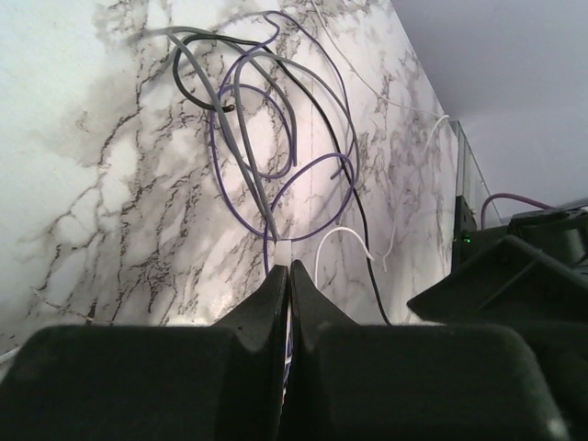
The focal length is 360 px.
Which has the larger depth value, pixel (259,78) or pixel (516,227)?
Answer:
pixel (516,227)
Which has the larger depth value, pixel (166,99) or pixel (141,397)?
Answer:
pixel (166,99)
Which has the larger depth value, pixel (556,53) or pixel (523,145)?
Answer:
pixel (523,145)
